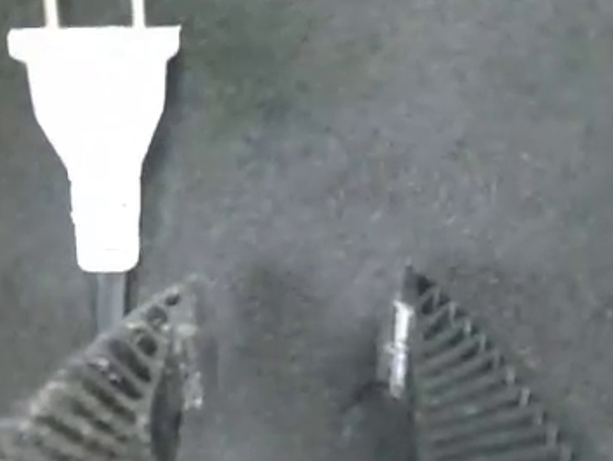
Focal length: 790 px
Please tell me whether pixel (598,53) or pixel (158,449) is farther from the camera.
pixel (598,53)

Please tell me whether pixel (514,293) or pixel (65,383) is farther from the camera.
pixel (514,293)

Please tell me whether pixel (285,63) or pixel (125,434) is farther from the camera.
pixel (285,63)

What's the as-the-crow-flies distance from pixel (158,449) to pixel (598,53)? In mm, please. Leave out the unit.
96

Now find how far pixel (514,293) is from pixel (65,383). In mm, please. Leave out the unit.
79

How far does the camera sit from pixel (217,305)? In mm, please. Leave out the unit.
134

